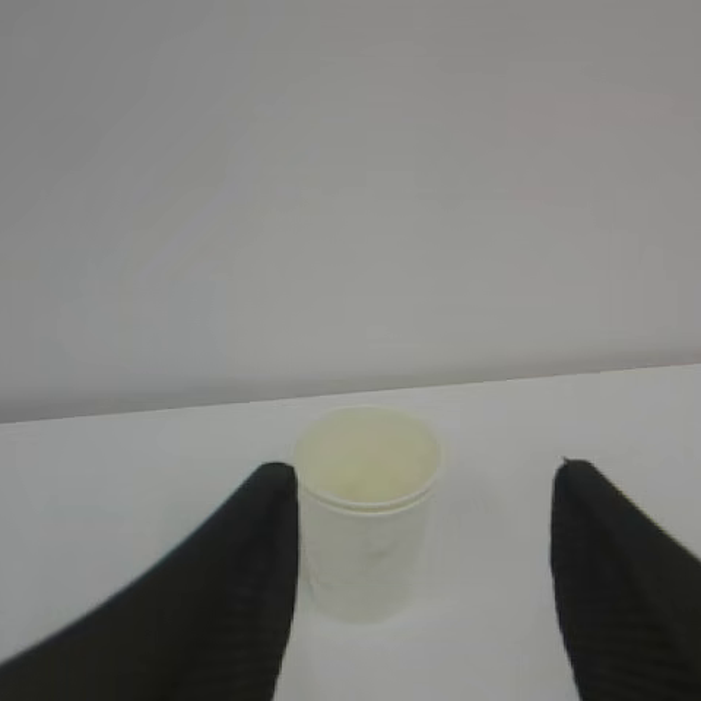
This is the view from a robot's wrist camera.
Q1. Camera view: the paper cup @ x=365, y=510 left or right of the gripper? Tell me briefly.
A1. Looks like left.

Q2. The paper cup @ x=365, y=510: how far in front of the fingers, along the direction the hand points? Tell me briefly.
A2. 6.2 inches.

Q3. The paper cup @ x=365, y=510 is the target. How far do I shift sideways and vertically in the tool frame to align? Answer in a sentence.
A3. The gripper should go 0.9 inches left and 4.4 inches down.

